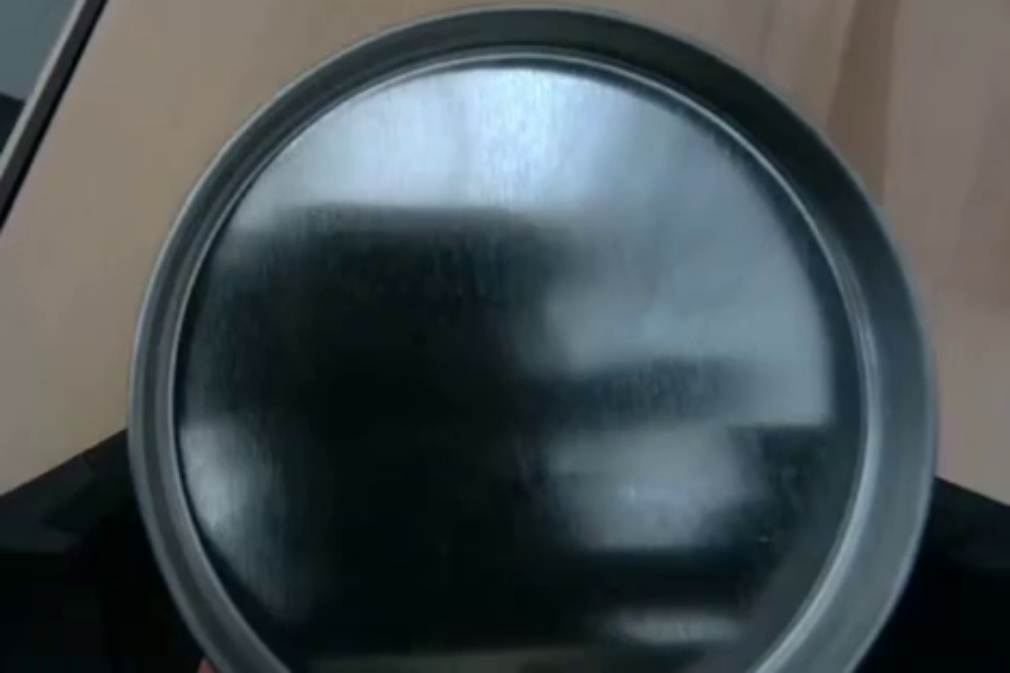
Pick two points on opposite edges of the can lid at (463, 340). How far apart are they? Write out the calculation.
Physical size ~ 6.9 cm
Opposite edges: (141, 340), (920, 340)
Size in the image = 920 - 141 = 779 px
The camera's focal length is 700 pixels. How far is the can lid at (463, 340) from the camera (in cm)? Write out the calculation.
Depth = focal length * physical size / size in the image = 700 * 6.9 / 779 = 6.2 cm
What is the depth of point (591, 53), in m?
0.066
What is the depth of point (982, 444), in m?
0.204
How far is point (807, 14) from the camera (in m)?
0.241
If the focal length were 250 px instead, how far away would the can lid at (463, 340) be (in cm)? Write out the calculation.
Depth = focal length * physical size / size in the image = 250 * 6.9 / 779 = 2.2 cm
